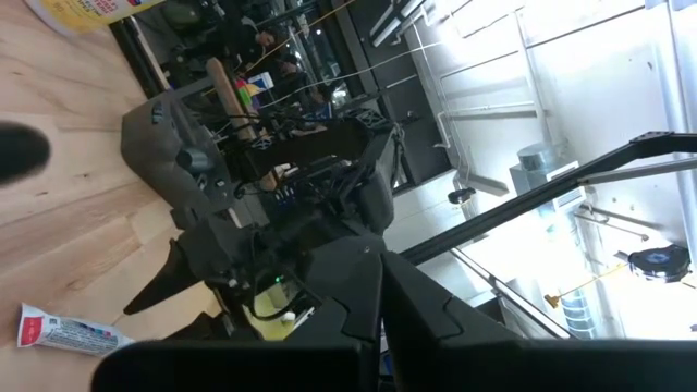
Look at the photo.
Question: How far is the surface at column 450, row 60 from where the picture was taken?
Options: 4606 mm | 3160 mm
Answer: 4606 mm

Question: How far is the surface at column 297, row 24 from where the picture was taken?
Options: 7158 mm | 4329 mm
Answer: 4329 mm

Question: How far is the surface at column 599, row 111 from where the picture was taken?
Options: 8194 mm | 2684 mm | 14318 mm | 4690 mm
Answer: 2684 mm

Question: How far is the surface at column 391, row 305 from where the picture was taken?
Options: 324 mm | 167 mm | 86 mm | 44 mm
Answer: 86 mm

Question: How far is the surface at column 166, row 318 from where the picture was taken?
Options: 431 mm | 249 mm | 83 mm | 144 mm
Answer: 431 mm

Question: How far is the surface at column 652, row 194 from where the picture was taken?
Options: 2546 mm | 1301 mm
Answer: 2546 mm

